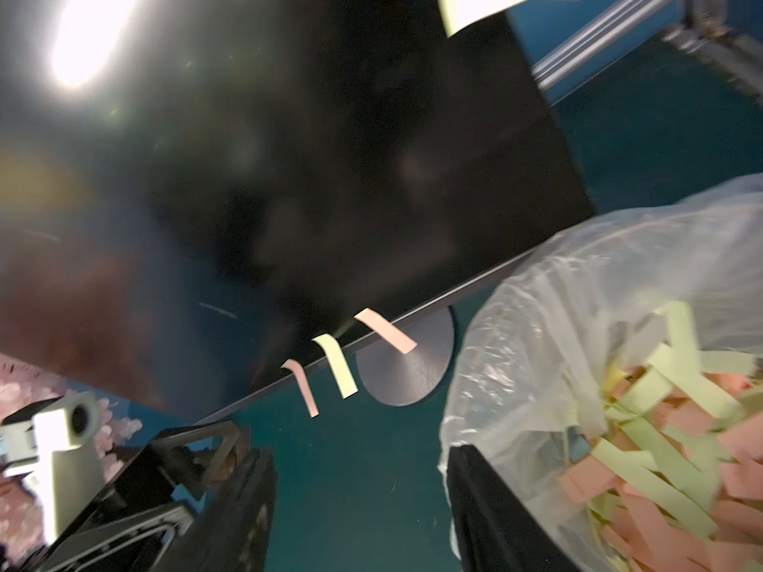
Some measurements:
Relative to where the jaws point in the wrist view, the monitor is 0.046 metres up.
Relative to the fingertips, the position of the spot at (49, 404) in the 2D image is higher.
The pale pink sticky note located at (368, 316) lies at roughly 0.349 metres from the camera.
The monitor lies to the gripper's left.
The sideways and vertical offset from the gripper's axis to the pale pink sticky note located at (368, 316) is 0.014 metres to the right and 0.098 metres down.
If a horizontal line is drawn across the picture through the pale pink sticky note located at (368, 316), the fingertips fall below it.
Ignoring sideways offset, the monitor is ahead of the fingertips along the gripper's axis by 0.178 metres.
